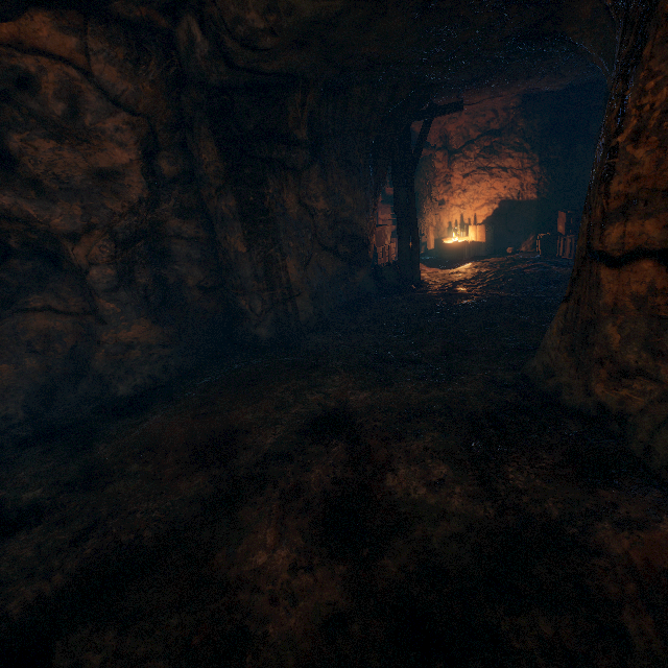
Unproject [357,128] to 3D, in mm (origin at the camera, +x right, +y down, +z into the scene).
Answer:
(511, -4462, 7266)

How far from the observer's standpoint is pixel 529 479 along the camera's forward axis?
2789mm

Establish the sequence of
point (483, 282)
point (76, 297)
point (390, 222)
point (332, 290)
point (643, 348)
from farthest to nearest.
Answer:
1. point (390, 222)
2. point (483, 282)
3. point (332, 290)
4. point (76, 297)
5. point (643, 348)

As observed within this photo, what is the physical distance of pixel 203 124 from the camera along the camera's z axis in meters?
5.54

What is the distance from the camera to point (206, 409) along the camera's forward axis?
4469 mm

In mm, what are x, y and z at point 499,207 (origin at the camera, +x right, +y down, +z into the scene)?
(5859, -4491, 11828)

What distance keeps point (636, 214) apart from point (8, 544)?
19.4ft

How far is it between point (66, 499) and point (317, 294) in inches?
204

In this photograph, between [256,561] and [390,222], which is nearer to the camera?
[256,561]

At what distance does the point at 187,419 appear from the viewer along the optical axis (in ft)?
14.2

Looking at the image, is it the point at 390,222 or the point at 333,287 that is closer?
the point at 333,287

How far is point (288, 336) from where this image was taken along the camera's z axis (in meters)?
6.89

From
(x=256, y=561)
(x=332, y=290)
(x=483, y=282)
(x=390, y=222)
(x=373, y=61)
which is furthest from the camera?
(x=390, y=222)

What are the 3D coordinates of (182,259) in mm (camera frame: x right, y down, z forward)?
(-3085, -1516, 6785)

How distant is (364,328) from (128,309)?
4.33 meters

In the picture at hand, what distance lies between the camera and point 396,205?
8711 millimetres

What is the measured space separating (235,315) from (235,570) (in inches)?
199

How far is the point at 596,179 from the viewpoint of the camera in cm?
284

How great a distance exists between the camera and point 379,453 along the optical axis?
3.38m

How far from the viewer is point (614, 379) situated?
9.82 feet

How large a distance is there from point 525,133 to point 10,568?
1399 centimetres

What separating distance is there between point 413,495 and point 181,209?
637cm

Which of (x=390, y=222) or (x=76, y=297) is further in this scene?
(x=390, y=222)
